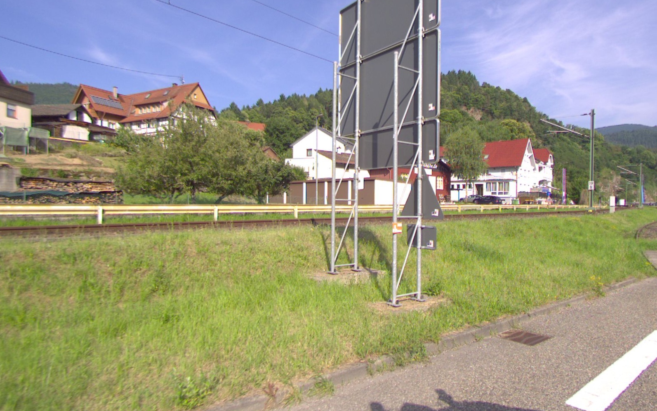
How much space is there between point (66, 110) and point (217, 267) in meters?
55.6

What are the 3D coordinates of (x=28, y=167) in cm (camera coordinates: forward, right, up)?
(2929, -2076, 252)

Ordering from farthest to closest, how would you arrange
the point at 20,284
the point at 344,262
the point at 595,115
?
the point at 595,115 > the point at 344,262 > the point at 20,284

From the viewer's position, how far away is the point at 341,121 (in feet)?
21.7

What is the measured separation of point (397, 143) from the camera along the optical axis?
18.1 feet

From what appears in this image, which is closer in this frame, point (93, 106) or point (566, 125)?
point (566, 125)

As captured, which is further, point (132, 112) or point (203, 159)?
point (132, 112)

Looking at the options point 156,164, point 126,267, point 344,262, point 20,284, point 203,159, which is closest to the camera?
point 20,284

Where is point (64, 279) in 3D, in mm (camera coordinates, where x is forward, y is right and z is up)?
(4766, -2982, -810)

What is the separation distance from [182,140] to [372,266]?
21575 millimetres

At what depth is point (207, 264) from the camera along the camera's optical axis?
5.96m

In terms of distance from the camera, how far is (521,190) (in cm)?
6931

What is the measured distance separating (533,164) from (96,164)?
70.8 meters

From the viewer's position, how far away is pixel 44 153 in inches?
1443

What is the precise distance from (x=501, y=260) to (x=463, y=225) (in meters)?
4.45

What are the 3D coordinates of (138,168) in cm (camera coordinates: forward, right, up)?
(2370, -1076, 200)

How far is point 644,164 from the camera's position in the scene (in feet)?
219

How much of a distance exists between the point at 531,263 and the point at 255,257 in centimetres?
582

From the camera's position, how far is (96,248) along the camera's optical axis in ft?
18.1

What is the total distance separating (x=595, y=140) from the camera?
29.4m

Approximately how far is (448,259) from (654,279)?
14.9ft

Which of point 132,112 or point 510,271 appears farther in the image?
point 132,112

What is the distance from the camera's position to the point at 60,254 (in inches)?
204
